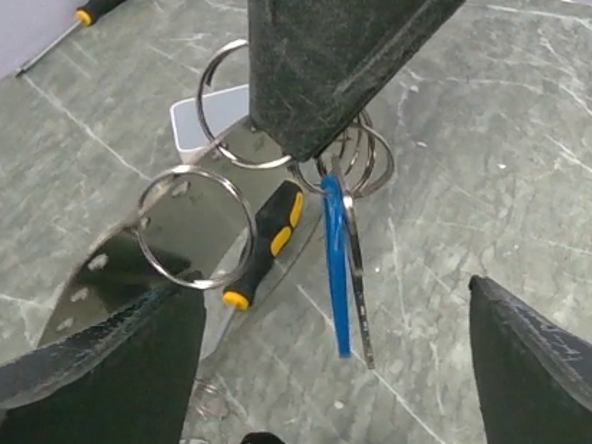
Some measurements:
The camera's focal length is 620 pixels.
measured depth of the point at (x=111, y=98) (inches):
23.6
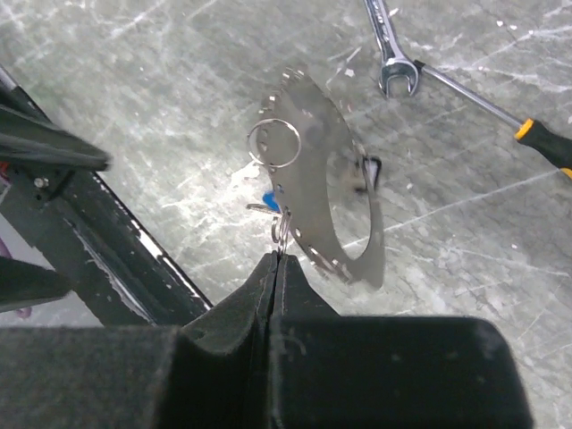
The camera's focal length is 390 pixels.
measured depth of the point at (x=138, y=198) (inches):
16.2
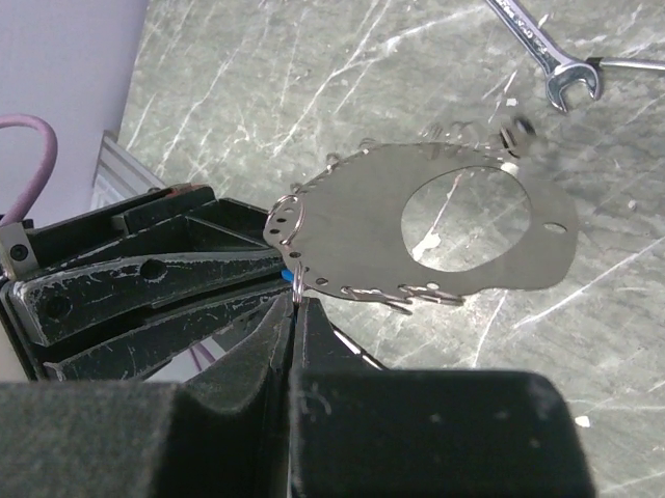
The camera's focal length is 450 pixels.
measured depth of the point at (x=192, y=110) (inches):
22.2
